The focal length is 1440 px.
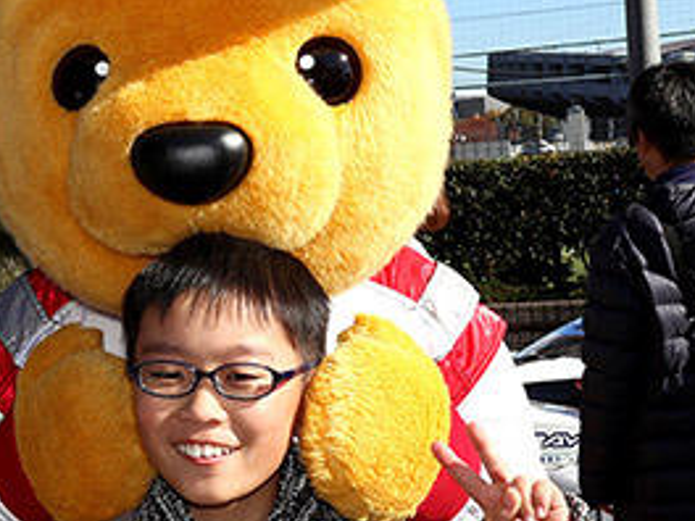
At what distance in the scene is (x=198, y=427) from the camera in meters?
1.84

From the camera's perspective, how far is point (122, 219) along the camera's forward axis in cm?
205

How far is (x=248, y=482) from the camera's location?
187 cm

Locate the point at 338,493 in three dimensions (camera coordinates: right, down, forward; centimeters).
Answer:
(-1, 31, 194)

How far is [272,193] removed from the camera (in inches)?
80.0

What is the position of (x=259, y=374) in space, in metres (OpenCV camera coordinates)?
(-0.11, 0.15, 1.85)

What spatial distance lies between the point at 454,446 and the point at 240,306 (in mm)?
564

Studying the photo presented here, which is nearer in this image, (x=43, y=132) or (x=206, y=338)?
(x=206, y=338)

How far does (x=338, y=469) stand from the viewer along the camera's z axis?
6.33 feet

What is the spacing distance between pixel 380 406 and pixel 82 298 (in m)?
0.55

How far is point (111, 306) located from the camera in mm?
2225

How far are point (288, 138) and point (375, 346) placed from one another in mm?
319

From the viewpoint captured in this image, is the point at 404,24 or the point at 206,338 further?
the point at 404,24

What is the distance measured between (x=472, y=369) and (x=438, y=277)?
0.63ft

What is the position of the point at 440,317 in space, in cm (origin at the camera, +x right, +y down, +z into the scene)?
(16, 10, 255)

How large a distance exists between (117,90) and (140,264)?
0.27m

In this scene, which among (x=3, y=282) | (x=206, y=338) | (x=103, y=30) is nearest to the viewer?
(x=206, y=338)

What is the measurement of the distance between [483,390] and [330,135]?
2.11 ft

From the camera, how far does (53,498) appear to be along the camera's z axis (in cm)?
203

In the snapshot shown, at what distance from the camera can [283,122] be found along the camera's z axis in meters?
2.05

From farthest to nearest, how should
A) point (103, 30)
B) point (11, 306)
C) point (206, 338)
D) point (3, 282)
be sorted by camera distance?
point (3, 282), point (11, 306), point (103, 30), point (206, 338)

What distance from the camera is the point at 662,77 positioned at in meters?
3.87
